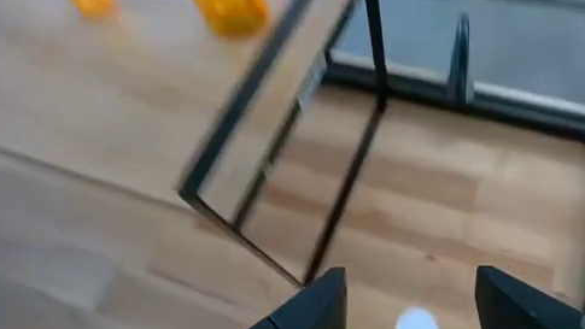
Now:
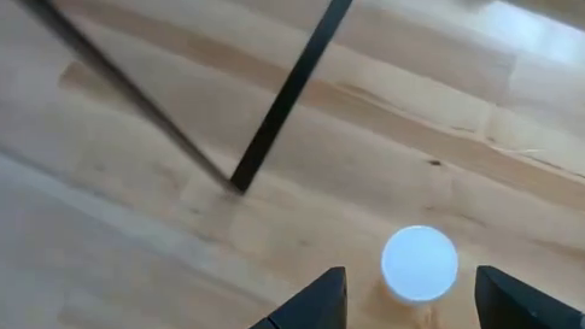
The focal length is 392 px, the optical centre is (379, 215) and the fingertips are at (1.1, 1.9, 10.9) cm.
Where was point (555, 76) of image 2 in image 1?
[508, 187]
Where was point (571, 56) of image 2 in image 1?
[519, 171]
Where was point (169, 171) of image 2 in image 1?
[263, 281]
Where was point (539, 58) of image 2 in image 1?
[496, 175]
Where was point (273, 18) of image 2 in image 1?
[318, 171]
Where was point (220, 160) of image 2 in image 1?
[294, 271]
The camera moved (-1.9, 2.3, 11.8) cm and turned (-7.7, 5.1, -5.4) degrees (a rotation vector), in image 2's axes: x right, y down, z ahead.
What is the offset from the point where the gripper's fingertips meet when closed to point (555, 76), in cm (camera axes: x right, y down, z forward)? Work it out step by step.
In image 1: (508, 187)
Lens distortion: small
Without the rotation = (508, 187) rotated by (7.7, -5.1, 5.4) degrees = (477, 145)
Shift in x = 477 - 555 = -78 px
Pixels from centre = 477 - 379 = 98 px
Depth = (focal length * move right - pixels from centre * move ahead) / shift = (392 * (-1.9) - 98 * 11.8) / (-78) = (-744.8 - 1156.4) / (-78) = -1901.2 / (-78) = 24.4 cm
Right of the camera ≈ 11.1 cm
Down from the camera ≈ -8.7 cm
Offset = (right, down, depth) - fingertips = (11.1, -8.7, 24.4) - (1.1, 1.9, 10.9) = (10.0, -10.6, 13.5) cm
Between the fingers? no
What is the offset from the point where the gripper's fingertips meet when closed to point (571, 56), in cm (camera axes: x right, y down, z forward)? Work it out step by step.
In image 1: (519, 171)
Lens distortion: small
Without the rotation = (519, 171) rotated by (7.7, -5.1, 5.4) degrees = (489, 130)
Shift in x = 489 - 571 = -82 px
Pixels from centre = 489 - 379 = 110 px
Depth = (focal length * move right - pixels from centre * move ahead) / shift = (392 * (-1.9) - 110 * 11.8) / (-82) = (-744.8 - 1298) / (-82) = -2042.8 / (-82) = 24.9 cm
Right of the camera = (x - centre x) * depth / focal length = (571 - 379) * 24.9 / 392 = 12.2 cm
Down from the camera = (y - centre y) * depth / focal length = (56 - 215) * 24.9 / 392 = -10.1 cm
Offset = (right, down, depth) - fingertips = (12.2, -10.1, 24.9) - (1.1, 1.9, 10.9) = (11.1, -12.0, 14.0) cm
Between the fingers? no
